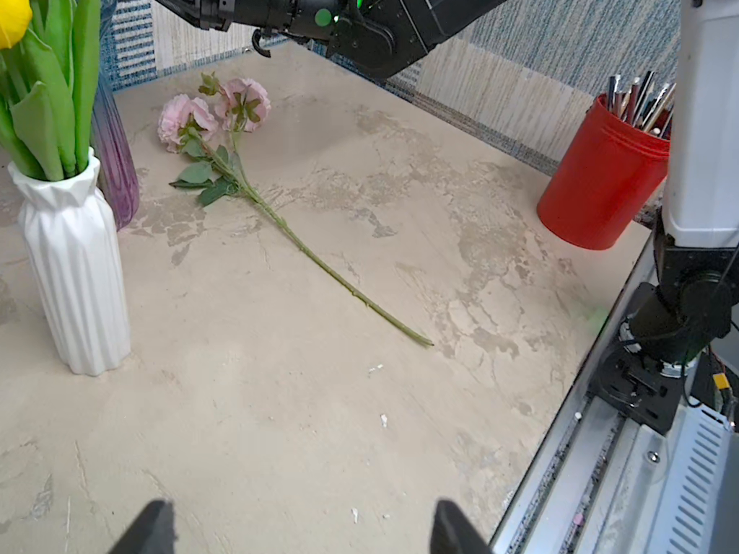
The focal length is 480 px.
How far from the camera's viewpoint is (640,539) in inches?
16.45

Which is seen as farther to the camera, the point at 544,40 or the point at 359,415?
the point at 544,40

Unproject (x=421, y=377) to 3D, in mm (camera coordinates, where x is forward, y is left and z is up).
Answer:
(471, -44, -87)

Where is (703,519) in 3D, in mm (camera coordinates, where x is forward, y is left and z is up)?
(444, -267, -183)

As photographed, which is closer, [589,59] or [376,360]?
[376,360]

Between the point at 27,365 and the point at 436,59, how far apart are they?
78.3 centimetres

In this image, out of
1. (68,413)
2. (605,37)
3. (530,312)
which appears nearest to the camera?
(68,413)

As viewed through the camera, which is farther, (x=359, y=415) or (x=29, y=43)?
(x=359, y=415)

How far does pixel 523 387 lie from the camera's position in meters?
0.492

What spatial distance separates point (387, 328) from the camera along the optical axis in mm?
500

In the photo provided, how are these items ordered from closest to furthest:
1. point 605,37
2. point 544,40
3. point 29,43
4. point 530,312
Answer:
point 29,43, point 530,312, point 605,37, point 544,40

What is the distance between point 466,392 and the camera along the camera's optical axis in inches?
18.57

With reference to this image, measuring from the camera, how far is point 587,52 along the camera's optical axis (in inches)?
29.14

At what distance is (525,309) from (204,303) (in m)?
0.350

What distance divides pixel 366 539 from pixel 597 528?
0.187m

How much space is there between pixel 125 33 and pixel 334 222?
0.457m

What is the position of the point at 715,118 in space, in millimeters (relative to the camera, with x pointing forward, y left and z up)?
(391, -253, 111)

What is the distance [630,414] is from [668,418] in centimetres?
3.4

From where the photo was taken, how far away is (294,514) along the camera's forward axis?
35.9 cm

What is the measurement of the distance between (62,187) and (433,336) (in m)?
0.360

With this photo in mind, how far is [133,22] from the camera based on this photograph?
702 mm

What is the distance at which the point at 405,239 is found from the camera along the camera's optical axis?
23.88 inches

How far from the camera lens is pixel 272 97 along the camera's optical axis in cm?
78.5
